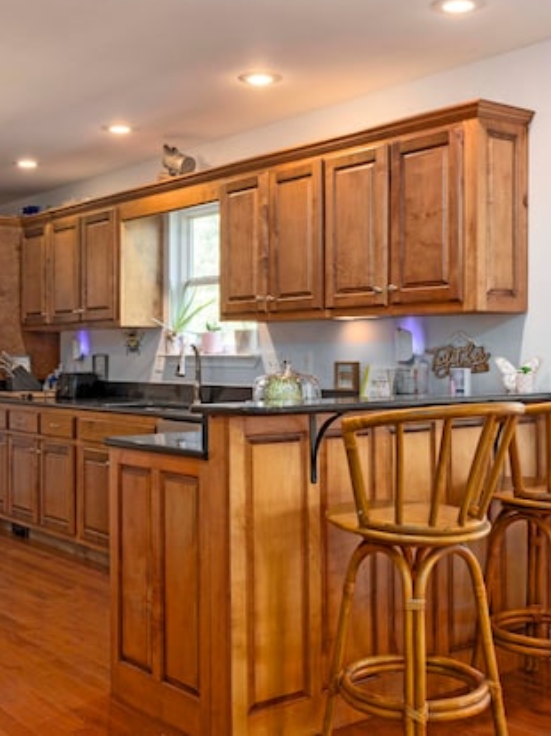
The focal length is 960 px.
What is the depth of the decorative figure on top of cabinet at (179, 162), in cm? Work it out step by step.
Edge pixels: (161, 162), (198, 162)
True size ~ 20.7 cm
Apparent size = 198 - 161 = 37 px
Distance = focal length * true size / apparent size = 960 * 20.7 / 37 = 537.1 cm
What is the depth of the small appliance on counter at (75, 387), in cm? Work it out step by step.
Edge pixels: (55, 385), (99, 385)
True size ~ 30.0 cm
Apparent size = 99 - 55 = 44 px
Distance = focal length * true size / apparent size = 960 * 30.0 / 44 = 654.5 cm
